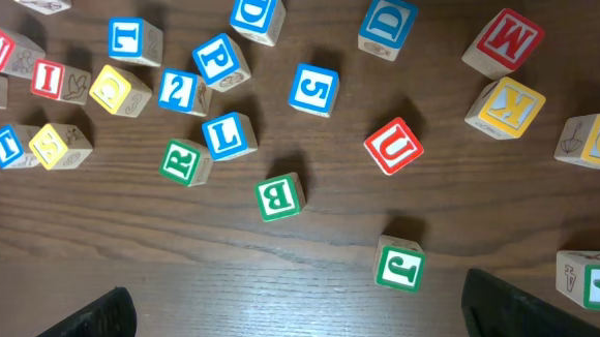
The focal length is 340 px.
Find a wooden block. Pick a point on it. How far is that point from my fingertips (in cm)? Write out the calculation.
Where the fingertips would meet: at (286, 307), depth ≈ 9.5 cm
Wooden block: at (218, 56), depth ≈ 24.8 cm
Forward = object depth − fingertip depth = 24.8 − 9.5 = 15.3 cm
Right of the fingertips ≈ -5.1 cm
Down from the fingertips ≈ -13.0 cm
Total distance = √(forward² + right² + down²) = √(15.3² + (-5.1)² + (-13.0)²) = 20.7 cm
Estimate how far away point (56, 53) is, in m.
0.310
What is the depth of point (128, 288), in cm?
31.8
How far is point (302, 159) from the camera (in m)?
0.275
